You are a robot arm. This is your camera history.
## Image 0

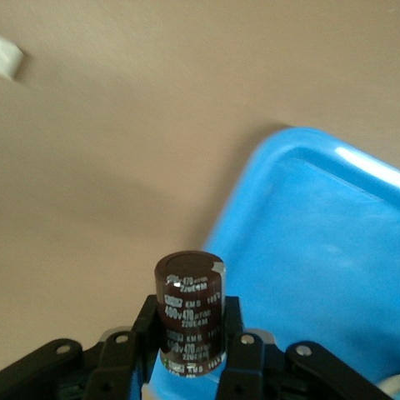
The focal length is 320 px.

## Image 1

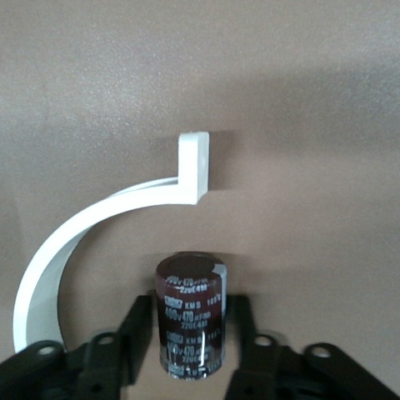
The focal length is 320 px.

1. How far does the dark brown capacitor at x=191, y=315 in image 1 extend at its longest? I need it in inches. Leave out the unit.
2.1
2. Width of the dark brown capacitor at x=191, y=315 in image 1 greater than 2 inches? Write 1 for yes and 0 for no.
0
